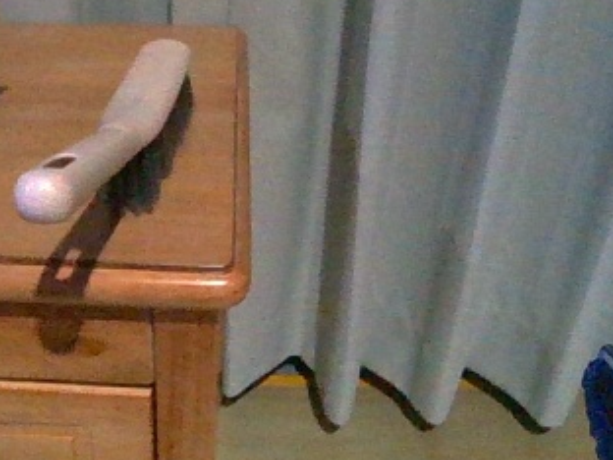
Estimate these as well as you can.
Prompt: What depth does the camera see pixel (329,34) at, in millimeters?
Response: 800 millimeters

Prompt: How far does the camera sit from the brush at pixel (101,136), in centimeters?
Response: 39.3 centimeters

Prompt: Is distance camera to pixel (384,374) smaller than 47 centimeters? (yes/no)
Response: No

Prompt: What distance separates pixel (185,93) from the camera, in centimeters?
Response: 61.4 centimeters

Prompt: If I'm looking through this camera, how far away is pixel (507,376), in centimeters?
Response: 109.2 centimeters

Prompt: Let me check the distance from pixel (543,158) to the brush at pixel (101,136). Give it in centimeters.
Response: 59.0 centimeters

